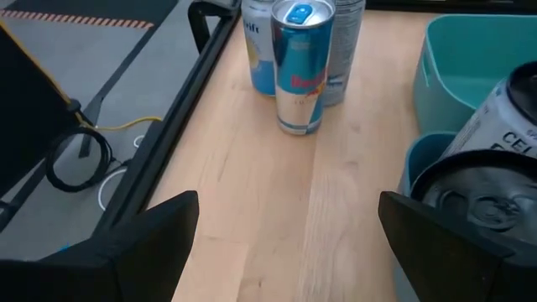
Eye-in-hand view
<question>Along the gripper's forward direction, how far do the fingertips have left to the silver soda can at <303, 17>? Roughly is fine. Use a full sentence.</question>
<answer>Along the tool axis, the silver soda can at <303, 17> sits beyond the tool tip by 0.14 meters.</answer>
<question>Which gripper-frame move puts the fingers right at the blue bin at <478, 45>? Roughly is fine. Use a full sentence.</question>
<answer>Relative to the gripper's fingertips, the blue bin at <478, 45> is positioned 0.23 meters to the right, 0.07 meters up and 0.24 meters forward.</answer>
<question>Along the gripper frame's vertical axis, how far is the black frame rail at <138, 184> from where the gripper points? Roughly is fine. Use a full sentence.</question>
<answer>In the end effector's frame, the vertical correction needed to align with the black frame rail at <138, 184> is 0.07 meters down.</answer>
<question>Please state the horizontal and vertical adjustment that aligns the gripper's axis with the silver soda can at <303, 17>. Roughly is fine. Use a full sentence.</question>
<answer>To center the silver soda can at <303, 17> on the tool axis, the gripper moves 0.02 meters to the right and 0.08 meters up.</answer>
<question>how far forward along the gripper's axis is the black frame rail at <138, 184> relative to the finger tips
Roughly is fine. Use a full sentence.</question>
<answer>To be level with the black frame rail at <138, 184>, the gripper must still advance 0.15 meters.</answer>
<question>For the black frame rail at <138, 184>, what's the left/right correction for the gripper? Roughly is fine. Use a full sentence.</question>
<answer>The sideways correction needed to align the end effector with the black frame rail at <138, 184> is 0.14 meters to the left.</answer>
